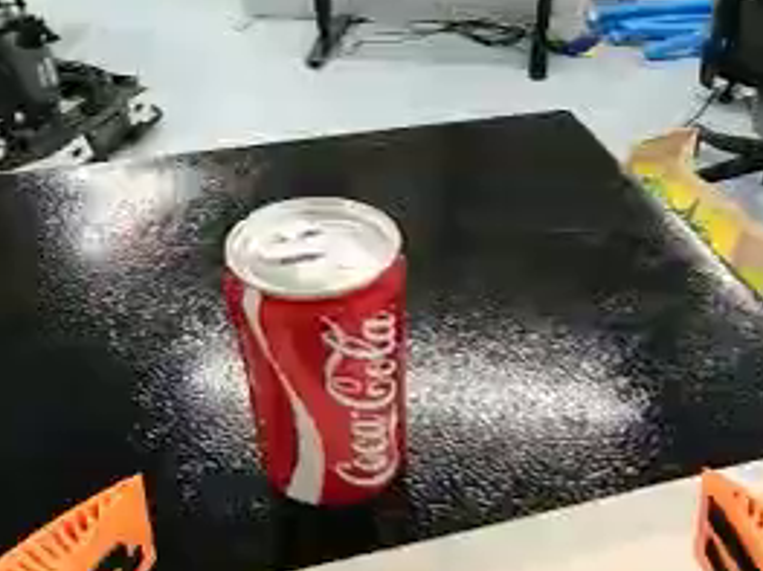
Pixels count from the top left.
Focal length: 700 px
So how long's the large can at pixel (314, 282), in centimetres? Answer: Roughly 11.0 cm.
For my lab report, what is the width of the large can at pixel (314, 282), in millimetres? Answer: Approximately 52 mm.
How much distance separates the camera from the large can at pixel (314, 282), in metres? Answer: It's about 0.201 m away.
